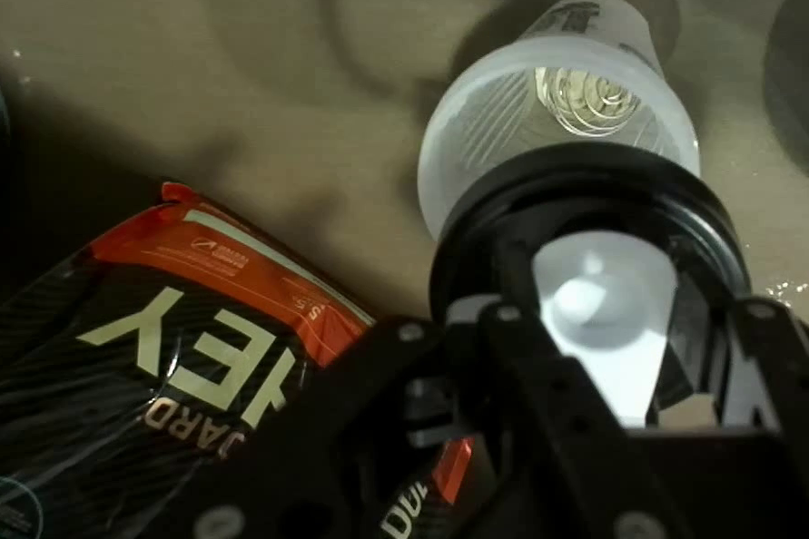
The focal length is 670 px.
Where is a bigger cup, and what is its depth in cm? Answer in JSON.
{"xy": [569, 86], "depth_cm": 35.1}
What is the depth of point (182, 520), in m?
0.079
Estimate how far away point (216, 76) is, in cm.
43.4
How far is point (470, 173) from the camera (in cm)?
23.6
